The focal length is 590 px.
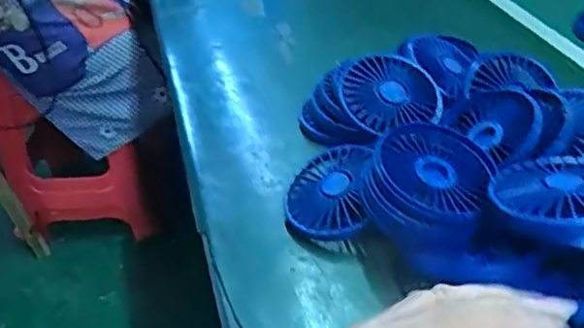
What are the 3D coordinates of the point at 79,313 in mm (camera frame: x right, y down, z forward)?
(-463, 326, 1284)

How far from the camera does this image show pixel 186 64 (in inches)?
25.68

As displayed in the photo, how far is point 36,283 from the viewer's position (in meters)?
1.331

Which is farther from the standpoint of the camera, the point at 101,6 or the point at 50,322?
the point at 50,322

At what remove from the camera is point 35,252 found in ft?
4.474

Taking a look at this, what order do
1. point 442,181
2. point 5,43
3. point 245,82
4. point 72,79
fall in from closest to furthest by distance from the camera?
1. point 442,181
2. point 245,82
3. point 5,43
4. point 72,79

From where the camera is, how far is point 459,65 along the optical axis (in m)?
0.567

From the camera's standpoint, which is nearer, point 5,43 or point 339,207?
point 339,207

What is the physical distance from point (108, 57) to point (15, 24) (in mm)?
177

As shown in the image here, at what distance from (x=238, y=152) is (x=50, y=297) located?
0.966m

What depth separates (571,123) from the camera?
430mm

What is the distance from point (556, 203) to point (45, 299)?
121.9 centimetres

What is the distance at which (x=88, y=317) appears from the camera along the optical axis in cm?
127.3

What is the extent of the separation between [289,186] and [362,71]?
11.6cm

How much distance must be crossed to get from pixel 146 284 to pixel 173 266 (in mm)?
67

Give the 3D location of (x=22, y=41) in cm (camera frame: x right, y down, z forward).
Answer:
(-46.3, -21.1, 101.5)

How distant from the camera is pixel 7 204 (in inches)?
51.84

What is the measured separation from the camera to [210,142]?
0.544 m

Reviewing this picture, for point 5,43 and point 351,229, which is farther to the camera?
point 5,43

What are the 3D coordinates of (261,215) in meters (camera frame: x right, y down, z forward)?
(-0.024, 0.041, 0.468)

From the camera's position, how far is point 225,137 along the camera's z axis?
542 mm

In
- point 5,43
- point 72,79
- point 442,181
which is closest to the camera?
point 442,181

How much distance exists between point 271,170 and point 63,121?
2.627 ft
